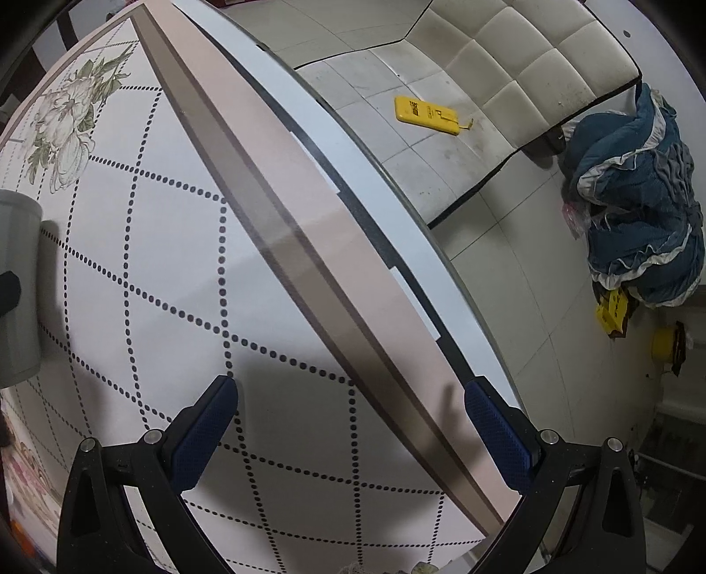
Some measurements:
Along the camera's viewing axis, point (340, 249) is 0.122 m out.
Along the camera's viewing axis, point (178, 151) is 0.107 m out.
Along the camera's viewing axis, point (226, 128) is 0.111 m out.
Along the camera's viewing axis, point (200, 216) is 0.111 m out.
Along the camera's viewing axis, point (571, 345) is 1.079 m out.
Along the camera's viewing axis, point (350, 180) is 0.122 m out.
